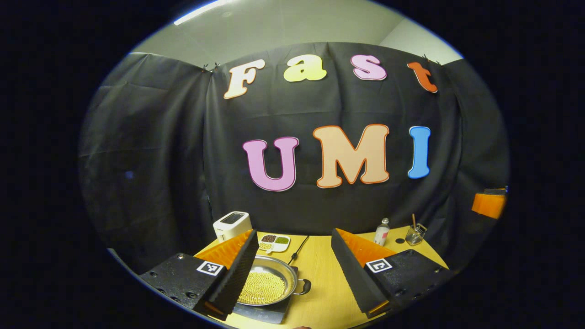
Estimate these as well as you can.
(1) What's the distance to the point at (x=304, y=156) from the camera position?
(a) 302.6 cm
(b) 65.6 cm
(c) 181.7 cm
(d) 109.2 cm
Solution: (b)
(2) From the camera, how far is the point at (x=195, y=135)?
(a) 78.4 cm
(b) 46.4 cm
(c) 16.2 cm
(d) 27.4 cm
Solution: (a)
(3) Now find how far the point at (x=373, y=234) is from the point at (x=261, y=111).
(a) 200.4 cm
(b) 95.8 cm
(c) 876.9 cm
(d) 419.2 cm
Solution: (b)
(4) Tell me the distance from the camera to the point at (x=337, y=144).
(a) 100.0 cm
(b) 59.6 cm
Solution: (b)
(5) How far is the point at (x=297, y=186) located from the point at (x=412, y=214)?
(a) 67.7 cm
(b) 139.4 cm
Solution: (a)
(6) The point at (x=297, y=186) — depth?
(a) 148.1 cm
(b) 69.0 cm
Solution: (b)
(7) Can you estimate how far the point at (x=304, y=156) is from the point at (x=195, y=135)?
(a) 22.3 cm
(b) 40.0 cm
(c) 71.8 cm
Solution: (c)
